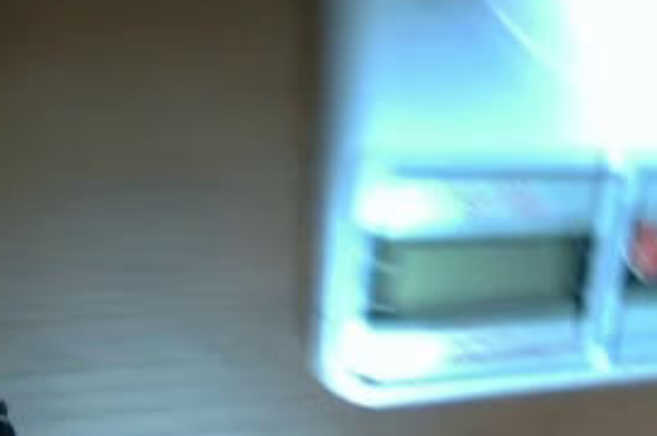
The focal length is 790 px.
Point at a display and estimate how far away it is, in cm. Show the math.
Position in the image: (442, 279)
Opposite edges: (479, 240), (480, 308)
Span in pixels = √((480 - 479)² + (308 - 240)²) = 68 px
Real span ≈ 1.8 cm
Distance = focal length × real span / span in pixels = 790 × 1.8 / 68 = 20.9 cm
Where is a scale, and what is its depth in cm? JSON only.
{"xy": [583, 127], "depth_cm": 19.8}
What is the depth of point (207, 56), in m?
0.185
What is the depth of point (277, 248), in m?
0.196
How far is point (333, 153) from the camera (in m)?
0.178
